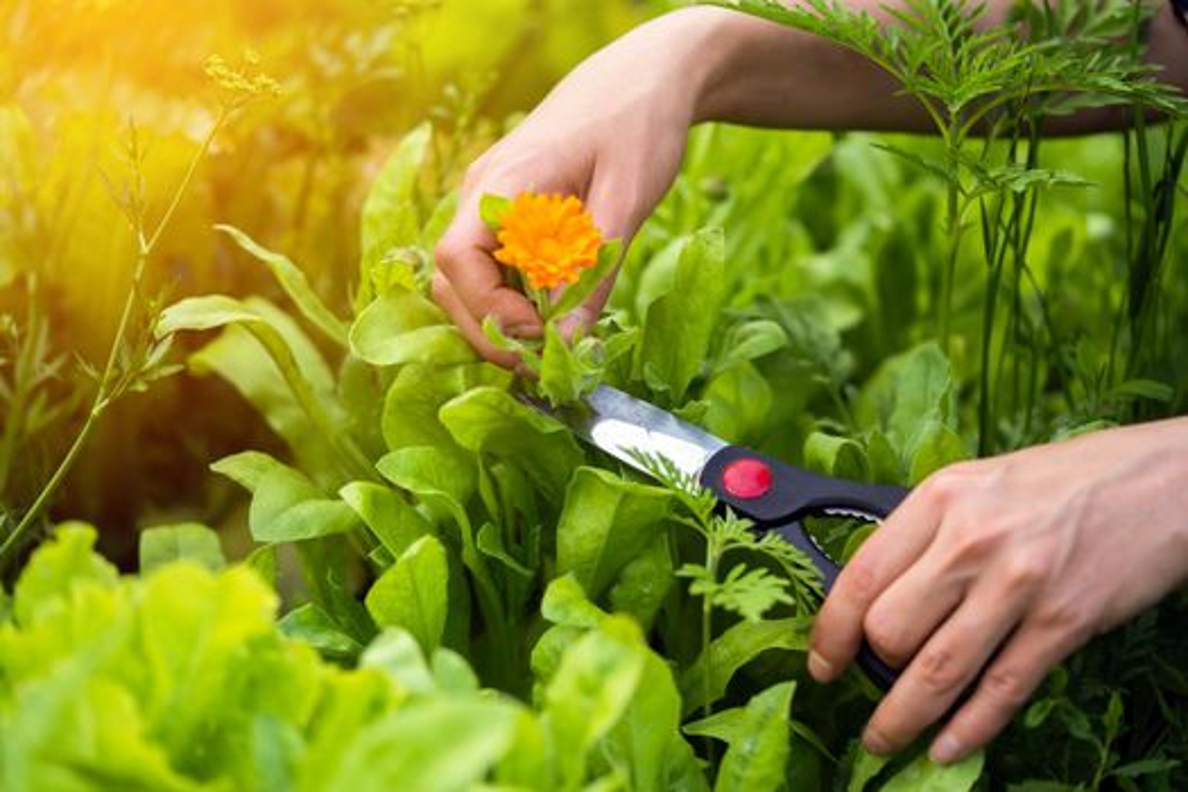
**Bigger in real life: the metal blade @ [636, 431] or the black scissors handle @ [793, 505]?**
the black scissors handle

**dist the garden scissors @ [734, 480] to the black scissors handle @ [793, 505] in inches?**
1.0 inches

